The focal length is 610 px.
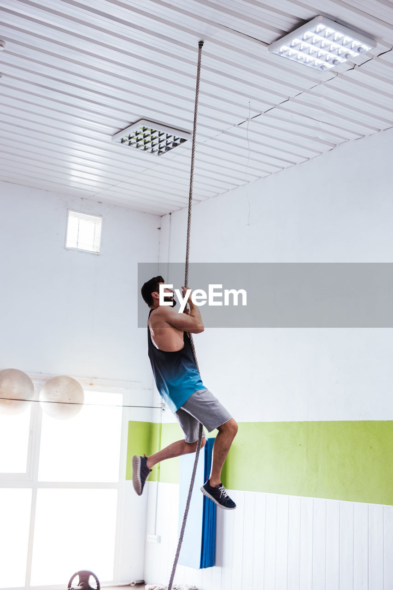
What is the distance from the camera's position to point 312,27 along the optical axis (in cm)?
373

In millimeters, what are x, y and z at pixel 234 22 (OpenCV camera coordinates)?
(238, -1691, 3775)

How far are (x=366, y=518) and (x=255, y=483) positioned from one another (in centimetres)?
125

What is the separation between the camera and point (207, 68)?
4.30 metres

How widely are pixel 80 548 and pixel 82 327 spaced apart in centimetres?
234

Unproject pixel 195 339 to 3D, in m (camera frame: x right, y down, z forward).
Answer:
(-0.01, 0.48, 6.61)

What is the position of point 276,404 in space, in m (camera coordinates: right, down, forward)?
(0.72, 0.99, 5.48)

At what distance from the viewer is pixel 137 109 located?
4930mm

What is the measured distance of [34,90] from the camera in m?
4.68

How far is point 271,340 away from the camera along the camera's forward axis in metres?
5.64

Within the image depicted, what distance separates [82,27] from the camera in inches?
154

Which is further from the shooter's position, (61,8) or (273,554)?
(273,554)

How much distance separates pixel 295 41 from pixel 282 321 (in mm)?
2487

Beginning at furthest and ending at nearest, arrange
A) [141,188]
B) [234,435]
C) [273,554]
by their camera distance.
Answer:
1. [141,188]
2. [273,554]
3. [234,435]

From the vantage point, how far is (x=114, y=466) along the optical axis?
6762 mm

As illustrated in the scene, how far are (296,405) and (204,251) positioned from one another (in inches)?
84.6

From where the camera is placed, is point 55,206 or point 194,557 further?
point 55,206

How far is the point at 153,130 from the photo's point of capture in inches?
206

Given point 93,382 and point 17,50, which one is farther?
point 93,382

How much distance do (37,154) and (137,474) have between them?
344 centimetres

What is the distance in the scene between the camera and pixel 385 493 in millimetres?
4402

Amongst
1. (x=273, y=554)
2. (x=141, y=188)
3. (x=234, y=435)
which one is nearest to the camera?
(x=234, y=435)

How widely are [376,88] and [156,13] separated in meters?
1.73
